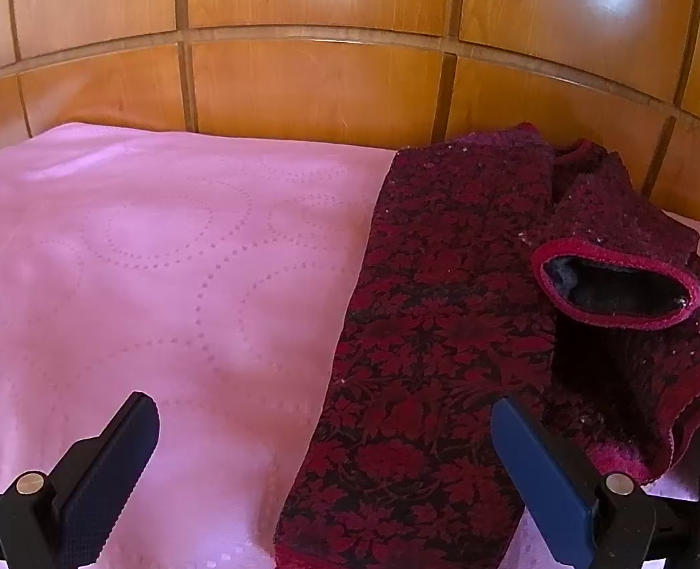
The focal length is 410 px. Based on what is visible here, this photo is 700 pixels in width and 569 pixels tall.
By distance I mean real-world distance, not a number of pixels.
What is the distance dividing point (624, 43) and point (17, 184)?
82.9cm

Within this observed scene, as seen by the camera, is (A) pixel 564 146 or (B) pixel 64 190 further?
(A) pixel 564 146

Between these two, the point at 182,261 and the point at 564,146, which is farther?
the point at 564,146

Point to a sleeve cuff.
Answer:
(620, 289)

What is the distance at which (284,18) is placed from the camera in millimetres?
455

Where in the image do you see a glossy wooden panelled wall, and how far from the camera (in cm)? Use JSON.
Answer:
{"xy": [326, 5], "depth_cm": 44.2}

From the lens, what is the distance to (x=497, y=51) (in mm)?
466

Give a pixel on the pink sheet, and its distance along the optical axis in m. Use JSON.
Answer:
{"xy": [92, 272], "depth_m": 0.260}

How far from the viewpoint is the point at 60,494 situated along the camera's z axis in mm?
58

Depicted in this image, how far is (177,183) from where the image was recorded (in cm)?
36.6

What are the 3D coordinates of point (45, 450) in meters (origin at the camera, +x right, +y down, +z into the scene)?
(-0.157, 0.088, 0.159)

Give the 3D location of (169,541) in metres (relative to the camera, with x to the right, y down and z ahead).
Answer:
(-0.075, 0.112, 0.140)

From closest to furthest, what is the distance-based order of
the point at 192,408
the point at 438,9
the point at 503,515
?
1. the point at 503,515
2. the point at 192,408
3. the point at 438,9

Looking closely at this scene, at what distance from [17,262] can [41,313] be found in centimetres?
8.5

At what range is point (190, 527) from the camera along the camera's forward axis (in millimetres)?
147

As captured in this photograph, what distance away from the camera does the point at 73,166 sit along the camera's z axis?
408mm

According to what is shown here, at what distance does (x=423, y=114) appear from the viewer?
1.754 feet

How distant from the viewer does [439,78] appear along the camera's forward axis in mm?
500

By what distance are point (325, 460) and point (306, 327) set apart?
9.9 cm

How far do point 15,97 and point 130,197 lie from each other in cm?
48.8
